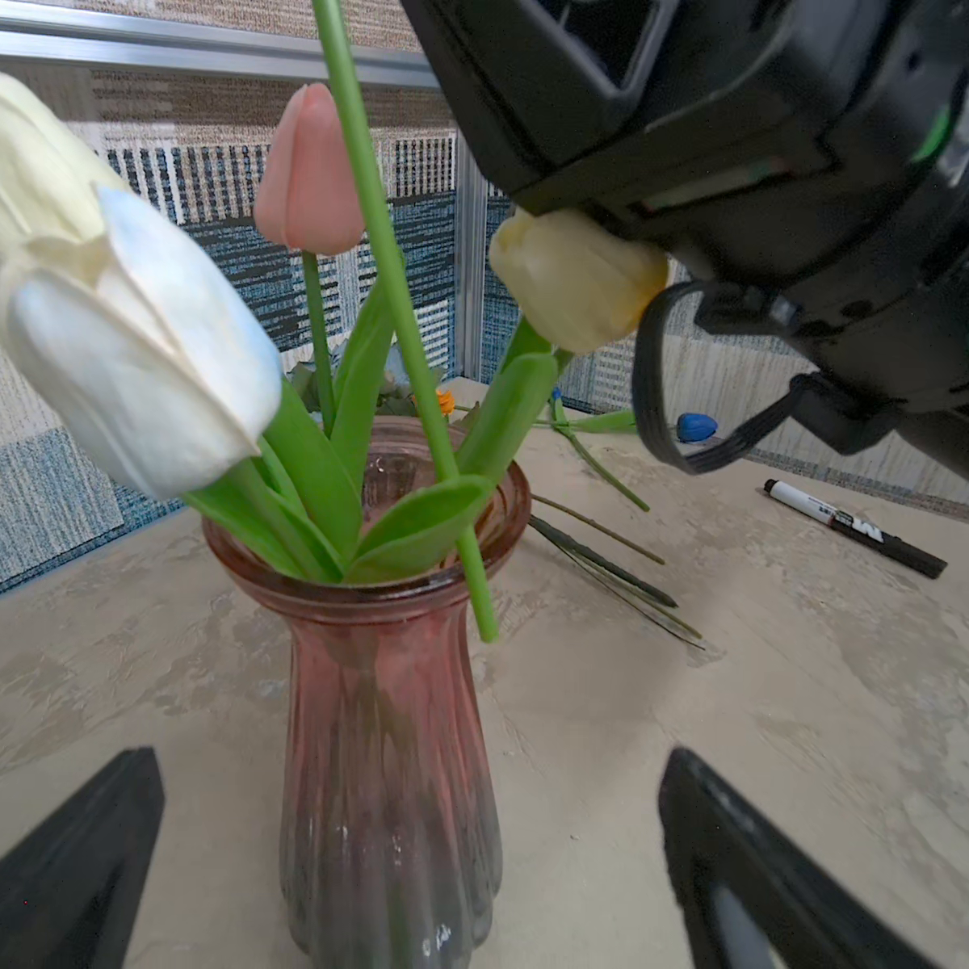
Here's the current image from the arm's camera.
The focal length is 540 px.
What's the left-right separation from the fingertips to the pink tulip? 3cm to the left.
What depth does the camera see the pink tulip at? 16cm.
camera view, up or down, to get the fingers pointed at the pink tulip Up.
